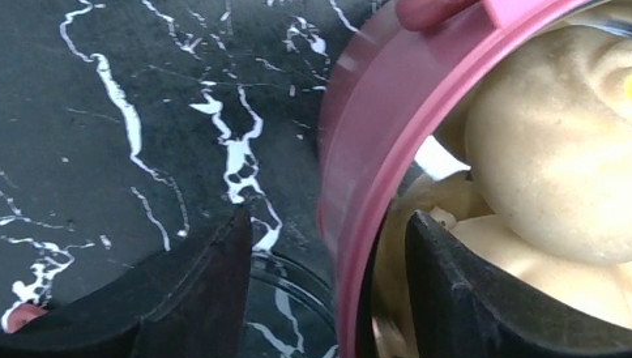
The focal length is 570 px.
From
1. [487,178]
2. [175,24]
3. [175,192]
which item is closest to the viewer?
[487,178]

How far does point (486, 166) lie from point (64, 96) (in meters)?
0.202

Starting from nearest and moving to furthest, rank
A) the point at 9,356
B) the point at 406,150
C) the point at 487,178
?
the point at 9,356 < the point at 406,150 < the point at 487,178

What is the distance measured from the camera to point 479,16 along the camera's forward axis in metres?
0.102

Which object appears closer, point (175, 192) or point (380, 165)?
point (380, 165)

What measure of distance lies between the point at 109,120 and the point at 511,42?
20.9 centimetres

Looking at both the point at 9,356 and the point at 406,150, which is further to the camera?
the point at 406,150

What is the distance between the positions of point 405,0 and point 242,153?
6.41 inches

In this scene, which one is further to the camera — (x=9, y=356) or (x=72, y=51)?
(x=72, y=51)

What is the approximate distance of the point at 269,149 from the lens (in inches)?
10.51

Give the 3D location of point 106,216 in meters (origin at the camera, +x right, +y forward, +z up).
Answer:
(-0.100, 0.275, -0.017)

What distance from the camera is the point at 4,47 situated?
0.813 ft

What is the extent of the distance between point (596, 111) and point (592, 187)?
16 millimetres

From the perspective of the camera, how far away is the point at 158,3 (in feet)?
0.800

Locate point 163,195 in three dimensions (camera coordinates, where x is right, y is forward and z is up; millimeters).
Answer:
(-72, 272, -7)

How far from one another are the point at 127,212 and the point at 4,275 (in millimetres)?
70

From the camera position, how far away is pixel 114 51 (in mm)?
250

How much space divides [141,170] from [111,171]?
1.4 cm

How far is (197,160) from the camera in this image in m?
0.267

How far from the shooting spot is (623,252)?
12.4cm

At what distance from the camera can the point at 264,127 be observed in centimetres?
26.3

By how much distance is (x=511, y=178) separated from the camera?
0.123 meters

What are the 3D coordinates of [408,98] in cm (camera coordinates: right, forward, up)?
(1.7, 10.4, 1.5)
